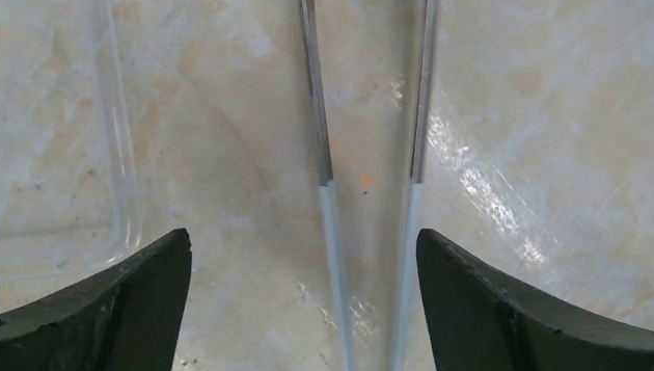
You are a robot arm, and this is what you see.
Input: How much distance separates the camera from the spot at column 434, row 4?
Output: About 8.3 in
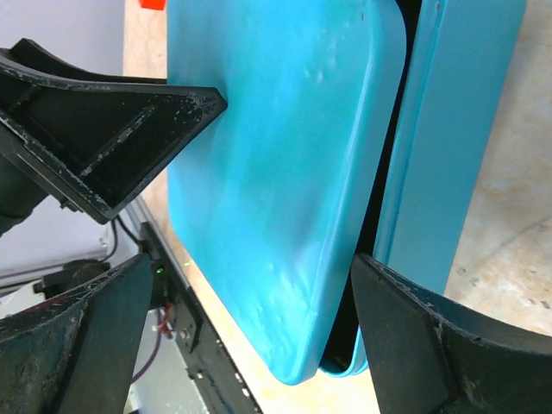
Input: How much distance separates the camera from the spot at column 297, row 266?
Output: About 6.3 in
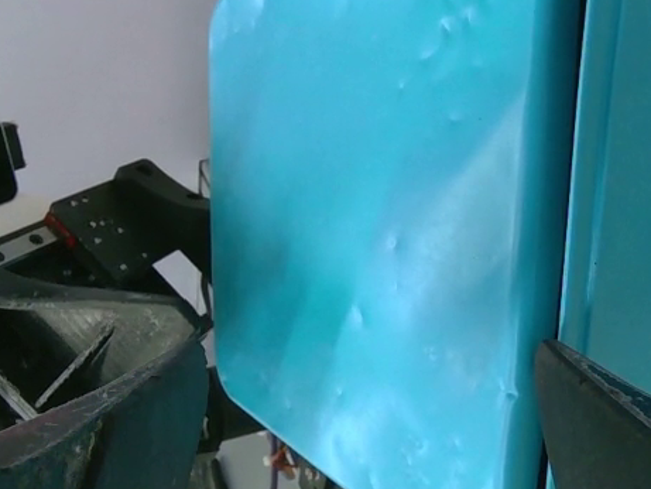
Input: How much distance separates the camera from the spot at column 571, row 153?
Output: About 5.4 in
